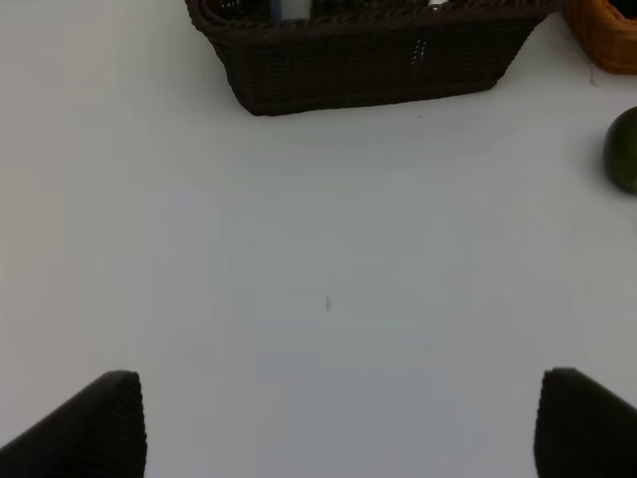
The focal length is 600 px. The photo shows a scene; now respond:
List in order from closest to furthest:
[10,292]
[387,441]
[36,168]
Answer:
1. [387,441]
2. [10,292]
3. [36,168]

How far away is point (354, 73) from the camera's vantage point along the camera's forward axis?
0.50m

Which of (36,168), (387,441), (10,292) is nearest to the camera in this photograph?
(387,441)

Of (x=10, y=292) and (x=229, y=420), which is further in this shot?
(x=10, y=292)

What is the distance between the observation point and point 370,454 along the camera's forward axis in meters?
0.37

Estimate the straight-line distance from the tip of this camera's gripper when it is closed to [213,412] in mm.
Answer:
275

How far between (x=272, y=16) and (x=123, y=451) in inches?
18.13

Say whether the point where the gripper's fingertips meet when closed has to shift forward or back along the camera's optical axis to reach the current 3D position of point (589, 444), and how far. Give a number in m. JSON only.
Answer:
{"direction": "back", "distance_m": 0.025}

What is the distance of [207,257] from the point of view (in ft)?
1.46

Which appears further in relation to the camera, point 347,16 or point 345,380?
point 347,16

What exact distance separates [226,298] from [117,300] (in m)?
0.07

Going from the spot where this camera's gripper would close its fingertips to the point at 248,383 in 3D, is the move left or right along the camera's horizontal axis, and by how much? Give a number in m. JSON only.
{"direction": "left", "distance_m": 0.052}

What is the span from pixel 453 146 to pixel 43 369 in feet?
1.17

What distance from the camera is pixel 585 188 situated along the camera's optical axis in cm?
49.7

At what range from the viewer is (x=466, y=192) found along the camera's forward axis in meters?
0.49

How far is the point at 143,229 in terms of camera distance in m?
0.46

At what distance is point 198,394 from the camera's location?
15.11 inches

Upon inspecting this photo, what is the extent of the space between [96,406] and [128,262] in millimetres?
352

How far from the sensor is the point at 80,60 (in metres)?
0.56

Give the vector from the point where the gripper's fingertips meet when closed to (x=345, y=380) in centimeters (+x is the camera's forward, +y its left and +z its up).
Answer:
(26.9, -1.1, -5.9)

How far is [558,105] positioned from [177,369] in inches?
15.99

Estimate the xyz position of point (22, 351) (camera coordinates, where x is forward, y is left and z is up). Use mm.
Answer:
(396, 196, -70)

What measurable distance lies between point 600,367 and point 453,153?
0.21 meters

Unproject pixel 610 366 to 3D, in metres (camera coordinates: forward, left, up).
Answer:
(0.405, -0.191, -0.082)

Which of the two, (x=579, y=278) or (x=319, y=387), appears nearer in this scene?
(x=319, y=387)

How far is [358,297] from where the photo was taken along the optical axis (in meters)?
0.43

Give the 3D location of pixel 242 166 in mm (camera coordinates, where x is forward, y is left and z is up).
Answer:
(497, 67, 63)
